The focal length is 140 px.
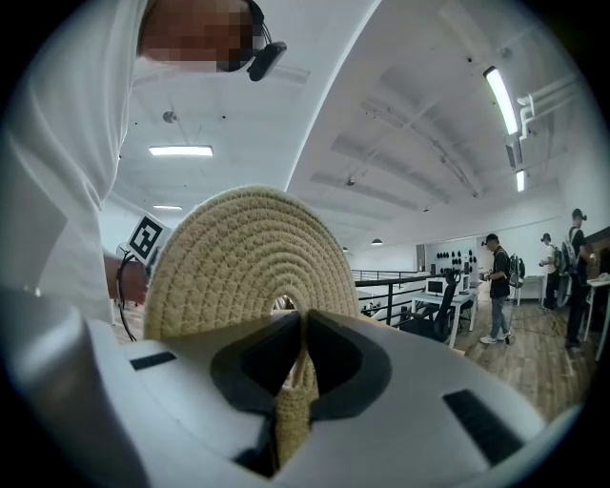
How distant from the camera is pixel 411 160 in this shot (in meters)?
2.675

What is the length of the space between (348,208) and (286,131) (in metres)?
4.052

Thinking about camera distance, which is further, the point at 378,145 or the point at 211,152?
the point at 378,145

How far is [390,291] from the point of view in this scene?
1.924 m

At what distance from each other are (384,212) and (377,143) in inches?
164.11

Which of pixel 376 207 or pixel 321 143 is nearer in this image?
pixel 321 143

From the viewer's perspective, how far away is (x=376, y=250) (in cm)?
717.8

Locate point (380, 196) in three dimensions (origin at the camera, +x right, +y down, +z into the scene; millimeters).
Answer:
(2665, -1571, 4549)

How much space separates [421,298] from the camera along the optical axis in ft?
5.611

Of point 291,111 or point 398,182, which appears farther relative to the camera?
point 398,182

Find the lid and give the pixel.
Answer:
[249,267]

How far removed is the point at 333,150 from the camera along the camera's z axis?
2656mm

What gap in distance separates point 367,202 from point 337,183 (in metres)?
1.883

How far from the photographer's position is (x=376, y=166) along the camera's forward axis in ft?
9.708

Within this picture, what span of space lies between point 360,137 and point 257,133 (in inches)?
80.88

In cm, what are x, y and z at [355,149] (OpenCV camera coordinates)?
(112.1, -201.6, 270.8)

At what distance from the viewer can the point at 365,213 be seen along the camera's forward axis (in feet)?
19.880

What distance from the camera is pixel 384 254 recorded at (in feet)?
22.354
